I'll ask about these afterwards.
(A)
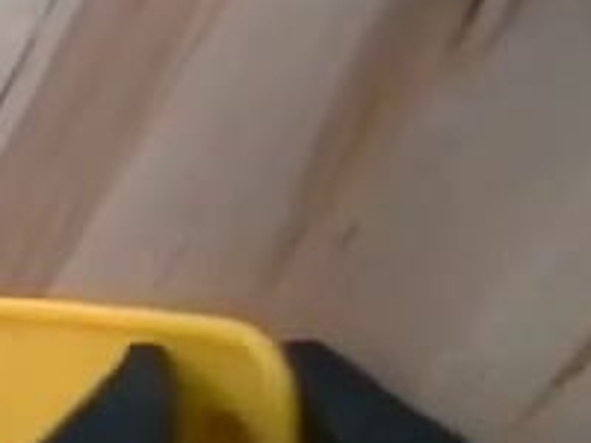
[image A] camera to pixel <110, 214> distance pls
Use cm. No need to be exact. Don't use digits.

Eleven centimetres.

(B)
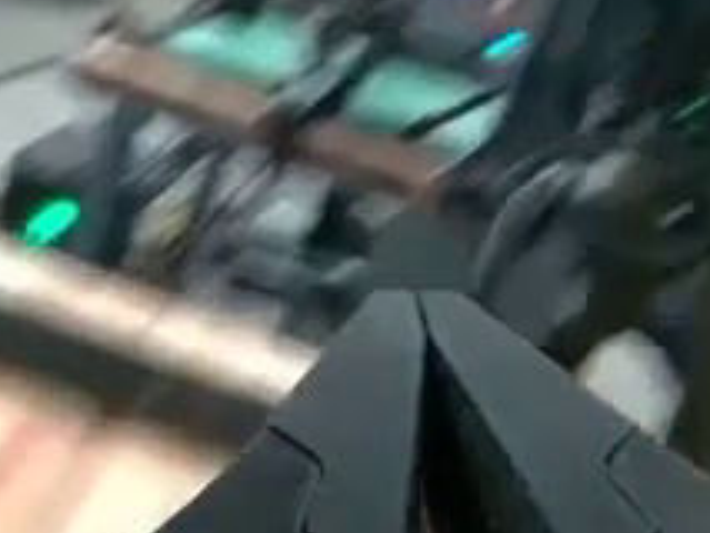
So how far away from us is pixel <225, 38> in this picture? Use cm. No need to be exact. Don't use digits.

Two hundred nine centimetres.

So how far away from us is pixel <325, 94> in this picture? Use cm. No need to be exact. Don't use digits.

One hundred seventy-six centimetres.

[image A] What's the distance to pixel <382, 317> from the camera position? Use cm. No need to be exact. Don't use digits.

Ten centimetres.

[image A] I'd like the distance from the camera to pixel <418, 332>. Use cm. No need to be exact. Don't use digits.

Ten centimetres.

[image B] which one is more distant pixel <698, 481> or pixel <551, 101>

Pixel <551, 101>.

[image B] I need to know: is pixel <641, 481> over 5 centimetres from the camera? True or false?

True.

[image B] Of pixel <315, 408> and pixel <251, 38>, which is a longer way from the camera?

Pixel <251, 38>.

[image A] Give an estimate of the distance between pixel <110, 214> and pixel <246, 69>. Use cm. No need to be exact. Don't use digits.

Two centimetres.

